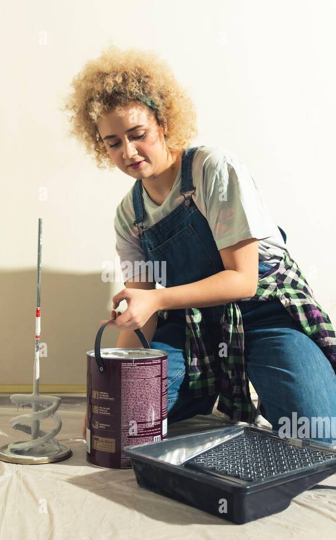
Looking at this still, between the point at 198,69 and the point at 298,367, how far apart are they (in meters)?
1.01

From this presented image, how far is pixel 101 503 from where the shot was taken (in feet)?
3.06

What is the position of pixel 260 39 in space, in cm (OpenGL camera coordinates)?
(28, 70, -184)

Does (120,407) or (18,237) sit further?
(18,237)

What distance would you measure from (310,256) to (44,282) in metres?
0.83

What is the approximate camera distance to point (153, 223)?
1402mm

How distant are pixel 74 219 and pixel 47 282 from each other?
0.69 ft

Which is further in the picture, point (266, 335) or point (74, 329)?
point (74, 329)

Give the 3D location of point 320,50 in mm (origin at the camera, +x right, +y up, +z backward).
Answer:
(467, 676, -1867)

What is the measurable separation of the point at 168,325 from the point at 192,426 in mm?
258

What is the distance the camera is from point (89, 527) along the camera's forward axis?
0.84m

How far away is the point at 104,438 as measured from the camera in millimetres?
1104

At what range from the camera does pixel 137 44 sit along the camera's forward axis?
179cm

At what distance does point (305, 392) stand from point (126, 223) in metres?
0.61

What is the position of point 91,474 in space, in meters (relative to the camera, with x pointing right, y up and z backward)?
(-0.14, -0.38, -1.06)

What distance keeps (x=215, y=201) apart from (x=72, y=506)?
68 cm

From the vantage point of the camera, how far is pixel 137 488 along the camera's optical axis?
3.27 feet

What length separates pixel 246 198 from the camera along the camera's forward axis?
124 centimetres

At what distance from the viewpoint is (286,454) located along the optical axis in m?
1.02

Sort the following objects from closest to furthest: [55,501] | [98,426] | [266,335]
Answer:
1. [55,501]
2. [98,426]
3. [266,335]

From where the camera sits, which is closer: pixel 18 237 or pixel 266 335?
pixel 266 335

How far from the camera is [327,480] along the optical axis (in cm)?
107

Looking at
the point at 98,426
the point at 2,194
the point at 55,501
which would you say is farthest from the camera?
the point at 2,194
